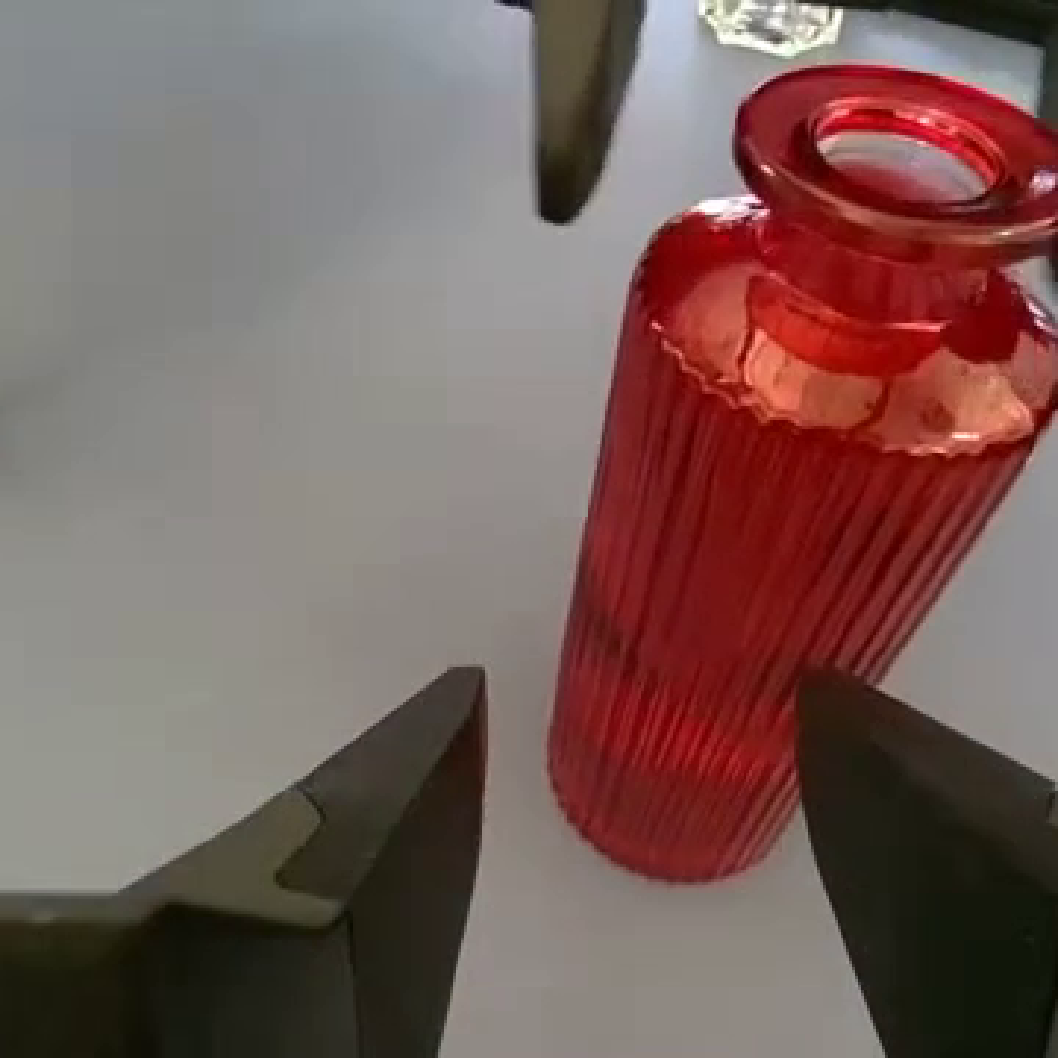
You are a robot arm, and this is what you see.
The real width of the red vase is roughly 1.8 in.
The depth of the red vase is 3.8 in.
